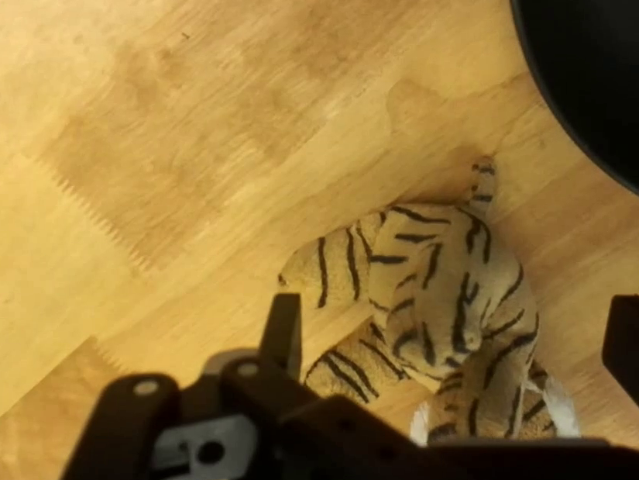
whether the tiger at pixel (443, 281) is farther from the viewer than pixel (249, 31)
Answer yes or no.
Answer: No.
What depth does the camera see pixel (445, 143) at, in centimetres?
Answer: Roughly 22.9 cm.
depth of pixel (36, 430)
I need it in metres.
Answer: Roughly 0.301 m.
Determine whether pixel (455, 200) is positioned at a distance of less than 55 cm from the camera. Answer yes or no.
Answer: Yes.
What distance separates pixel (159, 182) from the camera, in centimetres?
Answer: Roughly 24.9 cm.
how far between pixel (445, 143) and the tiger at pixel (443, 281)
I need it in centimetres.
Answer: Roughly 8.4 cm.
